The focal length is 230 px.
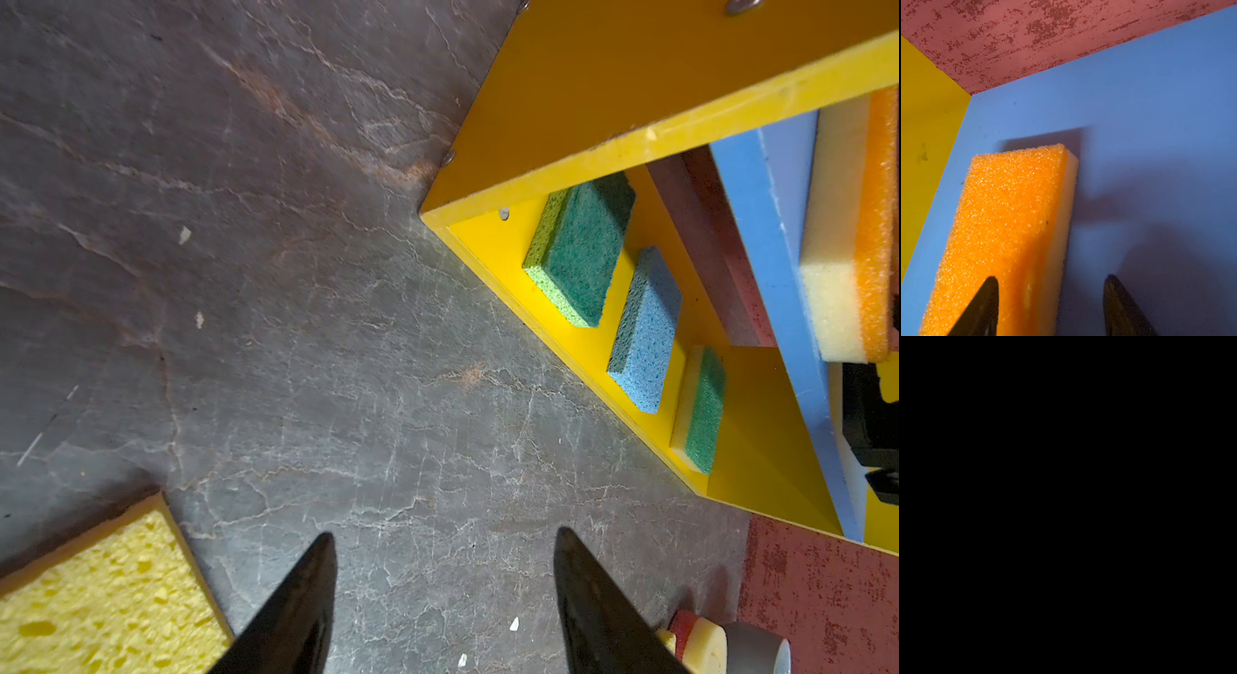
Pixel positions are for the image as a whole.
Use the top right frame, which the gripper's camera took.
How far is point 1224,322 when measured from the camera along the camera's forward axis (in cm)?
8.4

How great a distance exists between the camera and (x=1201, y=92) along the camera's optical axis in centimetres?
12.0

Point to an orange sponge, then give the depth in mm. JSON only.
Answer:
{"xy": [1006, 213], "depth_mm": 120}

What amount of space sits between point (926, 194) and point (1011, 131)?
89 millimetres

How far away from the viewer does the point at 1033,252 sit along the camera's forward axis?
0.10 metres

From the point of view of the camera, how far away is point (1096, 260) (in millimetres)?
112

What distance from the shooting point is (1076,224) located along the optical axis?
0.12m

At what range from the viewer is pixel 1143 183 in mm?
116

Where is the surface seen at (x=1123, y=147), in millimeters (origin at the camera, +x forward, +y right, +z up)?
(128, 28, 10)

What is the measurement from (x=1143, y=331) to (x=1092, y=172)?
0.07 metres

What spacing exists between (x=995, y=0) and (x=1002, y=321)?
0.999ft

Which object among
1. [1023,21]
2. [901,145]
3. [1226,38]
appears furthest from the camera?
[1023,21]

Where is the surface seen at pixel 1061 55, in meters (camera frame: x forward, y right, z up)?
(0.331, -0.012, 0.153)

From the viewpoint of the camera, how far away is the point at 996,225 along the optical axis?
0.12 meters

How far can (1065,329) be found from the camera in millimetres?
107

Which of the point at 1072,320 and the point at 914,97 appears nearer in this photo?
the point at 1072,320

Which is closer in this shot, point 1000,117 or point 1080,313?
point 1080,313

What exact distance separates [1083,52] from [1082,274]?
0.29 m
